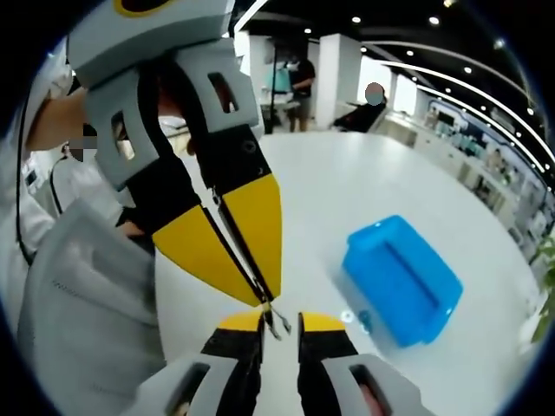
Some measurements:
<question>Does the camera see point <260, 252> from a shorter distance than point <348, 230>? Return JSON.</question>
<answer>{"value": true}</answer>
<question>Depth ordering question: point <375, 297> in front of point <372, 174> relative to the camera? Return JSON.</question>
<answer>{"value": true}</answer>
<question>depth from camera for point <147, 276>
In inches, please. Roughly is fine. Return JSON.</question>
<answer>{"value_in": 9}</answer>
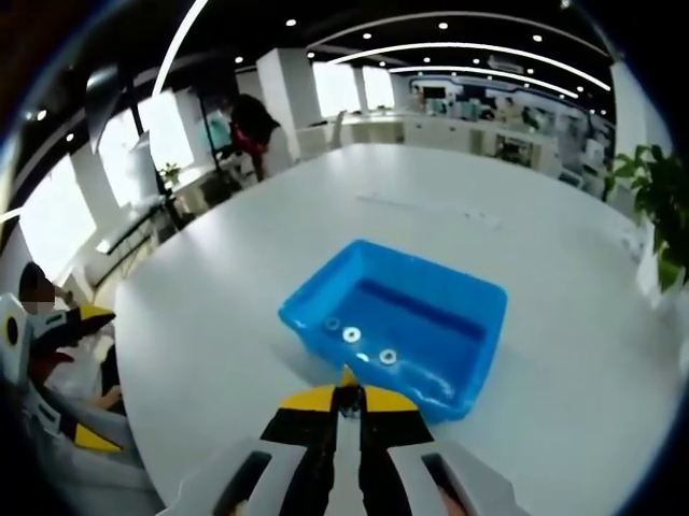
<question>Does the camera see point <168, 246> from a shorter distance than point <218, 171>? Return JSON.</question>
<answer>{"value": true}</answer>
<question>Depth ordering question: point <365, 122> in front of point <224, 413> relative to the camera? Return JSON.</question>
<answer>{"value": false}</answer>
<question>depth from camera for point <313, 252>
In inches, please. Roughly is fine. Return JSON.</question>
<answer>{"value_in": 14}</answer>
